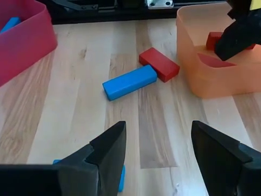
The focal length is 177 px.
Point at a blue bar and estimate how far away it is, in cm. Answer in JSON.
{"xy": [129, 82], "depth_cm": 24.6}
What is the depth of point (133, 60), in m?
0.292
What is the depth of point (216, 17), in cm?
27.2
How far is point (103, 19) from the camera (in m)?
0.355
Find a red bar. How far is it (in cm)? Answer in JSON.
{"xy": [159, 64], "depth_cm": 26.4}
